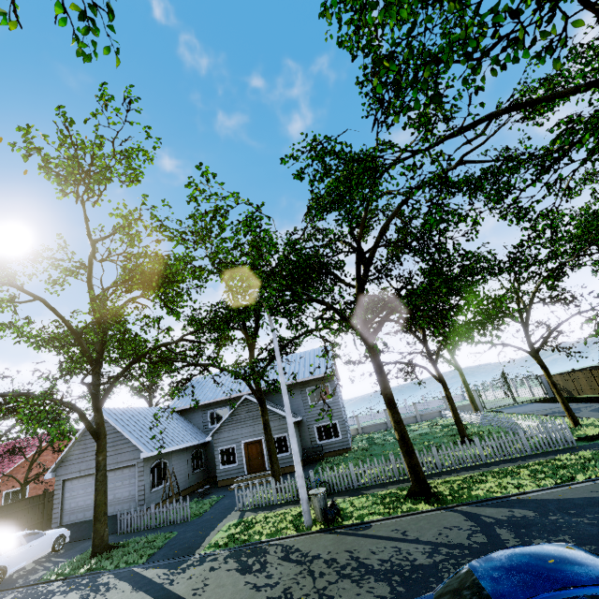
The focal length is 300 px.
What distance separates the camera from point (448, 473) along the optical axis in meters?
13.4

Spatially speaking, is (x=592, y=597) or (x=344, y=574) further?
(x=344, y=574)

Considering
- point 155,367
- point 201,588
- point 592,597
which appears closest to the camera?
point 592,597

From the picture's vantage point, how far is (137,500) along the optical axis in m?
17.5

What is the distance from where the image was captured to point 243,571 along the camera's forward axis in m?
8.77

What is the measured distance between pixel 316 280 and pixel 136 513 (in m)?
15.5

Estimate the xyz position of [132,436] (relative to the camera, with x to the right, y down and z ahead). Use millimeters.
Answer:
(-10433, 8563, 18703)

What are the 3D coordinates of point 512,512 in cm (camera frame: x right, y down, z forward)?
(619, 619, 871)

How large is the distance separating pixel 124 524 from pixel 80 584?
17.9 ft

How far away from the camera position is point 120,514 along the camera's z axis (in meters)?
17.2

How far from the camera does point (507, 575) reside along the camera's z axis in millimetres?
3826

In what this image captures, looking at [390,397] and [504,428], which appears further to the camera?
[504,428]

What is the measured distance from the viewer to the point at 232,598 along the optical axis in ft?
24.5

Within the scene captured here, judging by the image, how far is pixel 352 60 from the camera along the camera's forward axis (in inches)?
341

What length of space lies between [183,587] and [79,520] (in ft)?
46.8

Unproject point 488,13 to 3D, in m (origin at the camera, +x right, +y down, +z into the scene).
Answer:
(1.49, -2.26, 2.37)

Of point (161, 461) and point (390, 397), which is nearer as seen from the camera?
point (390, 397)

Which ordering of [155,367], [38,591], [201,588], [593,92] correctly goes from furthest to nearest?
[155,367], [38,591], [201,588], [593,92]

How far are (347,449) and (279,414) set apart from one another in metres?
6.33

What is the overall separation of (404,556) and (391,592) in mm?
1523

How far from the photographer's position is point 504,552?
4.31 metres

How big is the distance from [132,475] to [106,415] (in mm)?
4168

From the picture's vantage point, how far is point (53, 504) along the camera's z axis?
18.2m
